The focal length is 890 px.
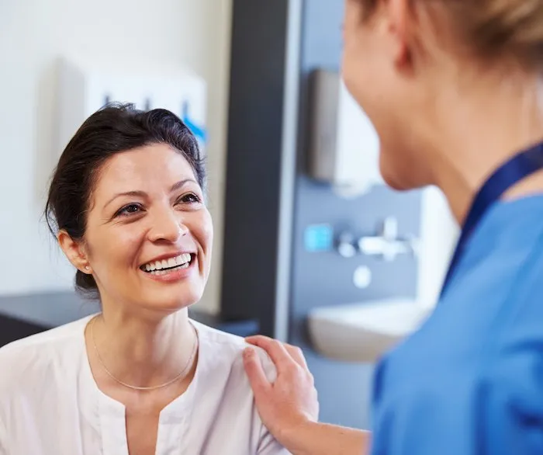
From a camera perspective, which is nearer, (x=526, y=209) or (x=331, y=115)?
(x=526, y=209)

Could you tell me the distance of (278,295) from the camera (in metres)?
3.23

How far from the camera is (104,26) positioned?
288cm

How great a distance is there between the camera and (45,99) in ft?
8.99

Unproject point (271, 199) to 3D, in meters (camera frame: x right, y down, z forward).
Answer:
(0.00, -0.10, 3.23)

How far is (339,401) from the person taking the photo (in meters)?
3.48

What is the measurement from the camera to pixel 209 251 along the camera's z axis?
5.38ft

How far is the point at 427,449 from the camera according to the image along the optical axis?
61 centimetres

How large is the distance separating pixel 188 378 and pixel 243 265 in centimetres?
166

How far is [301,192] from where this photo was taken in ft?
10.8

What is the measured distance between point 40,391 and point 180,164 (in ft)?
1.57

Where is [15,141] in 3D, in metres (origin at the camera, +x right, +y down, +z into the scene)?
(-0.77, -0.26, 2.69)

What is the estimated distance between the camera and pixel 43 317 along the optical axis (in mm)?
2439

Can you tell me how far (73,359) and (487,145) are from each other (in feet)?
3.65

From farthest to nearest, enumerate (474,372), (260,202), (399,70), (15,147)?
(260,202) > (15,147) > (399,70) > (474,372)

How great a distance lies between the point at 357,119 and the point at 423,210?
0.67 m

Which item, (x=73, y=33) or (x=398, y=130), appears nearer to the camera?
(x=398, y=130)

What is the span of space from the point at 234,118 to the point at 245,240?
1.50 ft

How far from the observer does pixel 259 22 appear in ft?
10.6

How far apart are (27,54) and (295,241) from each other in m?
1.16

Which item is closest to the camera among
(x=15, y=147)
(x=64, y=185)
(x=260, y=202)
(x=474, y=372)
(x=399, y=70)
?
(x=474, y=372)

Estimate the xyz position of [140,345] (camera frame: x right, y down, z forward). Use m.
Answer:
(-0.24, 0.22, 1.64)

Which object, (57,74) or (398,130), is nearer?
(398,130)
